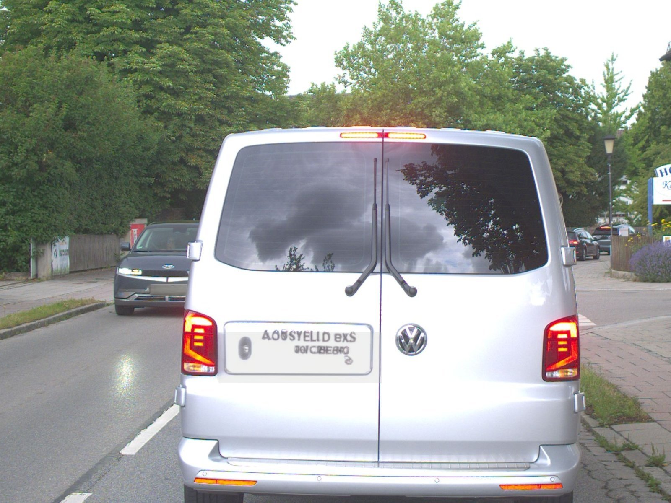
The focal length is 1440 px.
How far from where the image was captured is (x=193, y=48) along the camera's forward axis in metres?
46.7

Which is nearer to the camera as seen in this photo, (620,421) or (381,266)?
(381,266)

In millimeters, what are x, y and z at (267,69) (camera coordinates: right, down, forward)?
(-2431, -6481, 51423)

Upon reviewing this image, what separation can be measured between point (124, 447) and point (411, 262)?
167 inches

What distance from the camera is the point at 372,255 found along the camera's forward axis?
6.15 m

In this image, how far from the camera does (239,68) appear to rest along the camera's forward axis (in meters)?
49.2

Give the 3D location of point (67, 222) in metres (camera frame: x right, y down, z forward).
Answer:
(-6.68, -0.71, 35.90)

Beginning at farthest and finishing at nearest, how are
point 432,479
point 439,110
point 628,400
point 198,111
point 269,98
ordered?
1. point 439,110
2. point 269,98
3. point 198,111
4. point 628,400
5. point 432,479

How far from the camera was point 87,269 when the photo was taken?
3925 cm

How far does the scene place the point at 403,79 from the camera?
7985 cm

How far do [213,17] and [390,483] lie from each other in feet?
144

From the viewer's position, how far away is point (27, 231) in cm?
3530

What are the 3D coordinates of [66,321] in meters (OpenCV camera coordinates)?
(-4.15, 1.07, 22.22)

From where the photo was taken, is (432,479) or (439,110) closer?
(432,479)

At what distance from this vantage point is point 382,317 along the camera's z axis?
6.13 metres

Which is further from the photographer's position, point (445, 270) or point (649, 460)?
point (649, 460)

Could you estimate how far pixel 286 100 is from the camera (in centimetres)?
4975

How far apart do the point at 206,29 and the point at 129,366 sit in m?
34.2

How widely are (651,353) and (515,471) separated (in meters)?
10.3

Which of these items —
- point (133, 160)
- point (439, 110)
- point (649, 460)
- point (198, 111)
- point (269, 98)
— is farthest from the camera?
point (439, 110)

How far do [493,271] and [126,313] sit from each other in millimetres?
18791

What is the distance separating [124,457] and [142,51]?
1545 inches

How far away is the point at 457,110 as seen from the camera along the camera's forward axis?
79092 mm
